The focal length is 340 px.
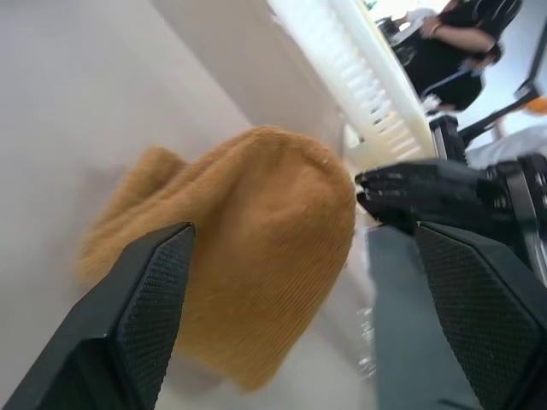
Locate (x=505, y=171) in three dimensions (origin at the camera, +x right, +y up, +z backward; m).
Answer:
(0.100, 0.016, -0.145)

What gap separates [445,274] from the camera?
0.278 ft

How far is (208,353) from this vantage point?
120mm

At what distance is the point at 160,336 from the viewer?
7.3cm

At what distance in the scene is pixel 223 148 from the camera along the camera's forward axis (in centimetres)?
12.9

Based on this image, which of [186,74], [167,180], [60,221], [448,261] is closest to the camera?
[448,261]

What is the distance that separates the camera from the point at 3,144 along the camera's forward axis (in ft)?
0.356

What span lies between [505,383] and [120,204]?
12.5 cm

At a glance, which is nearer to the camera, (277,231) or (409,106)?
(277,231)

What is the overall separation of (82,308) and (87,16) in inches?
6.58

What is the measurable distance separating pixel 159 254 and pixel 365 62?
20.5cm

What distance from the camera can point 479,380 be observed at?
2.79 inches

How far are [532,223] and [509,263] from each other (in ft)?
0.279

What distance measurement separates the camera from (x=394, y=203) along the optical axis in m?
0.129

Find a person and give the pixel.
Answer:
(461, 42)

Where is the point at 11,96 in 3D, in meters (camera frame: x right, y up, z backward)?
(-0.094, 0.040, -0.118)

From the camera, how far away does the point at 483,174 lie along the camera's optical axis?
0.145m

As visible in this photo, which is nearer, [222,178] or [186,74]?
[222,178]
